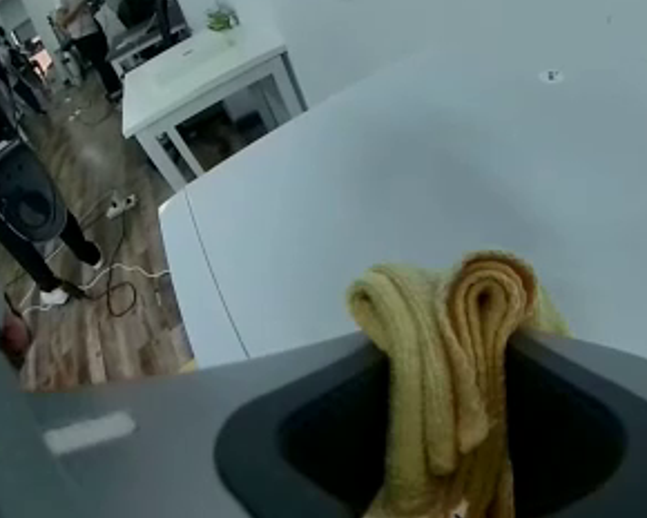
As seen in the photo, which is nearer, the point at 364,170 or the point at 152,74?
the point at 364,170

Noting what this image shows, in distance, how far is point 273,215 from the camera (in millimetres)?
224

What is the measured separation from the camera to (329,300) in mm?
172

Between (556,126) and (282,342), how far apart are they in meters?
0.209

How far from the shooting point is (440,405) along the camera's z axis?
0.290ft

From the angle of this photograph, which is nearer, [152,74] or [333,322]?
[333,322]

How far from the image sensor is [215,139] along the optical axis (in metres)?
2.412

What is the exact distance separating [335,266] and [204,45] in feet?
4.764

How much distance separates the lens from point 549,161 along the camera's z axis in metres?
0.159

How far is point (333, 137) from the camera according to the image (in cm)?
25.0

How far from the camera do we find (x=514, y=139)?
18.0 centimetres

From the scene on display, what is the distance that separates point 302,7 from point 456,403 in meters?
0.994

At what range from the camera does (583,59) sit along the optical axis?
0.240m

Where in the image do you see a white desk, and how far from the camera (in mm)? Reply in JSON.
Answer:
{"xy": [206, 90], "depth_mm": 1105}

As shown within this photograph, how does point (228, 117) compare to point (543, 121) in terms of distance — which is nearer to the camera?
point (543, 121)

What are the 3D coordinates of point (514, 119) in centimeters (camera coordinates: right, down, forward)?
(12.6, -9.3, 19.0)

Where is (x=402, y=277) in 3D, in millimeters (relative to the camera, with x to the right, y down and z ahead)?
(21, 6, 93)

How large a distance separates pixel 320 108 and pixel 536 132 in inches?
7.31
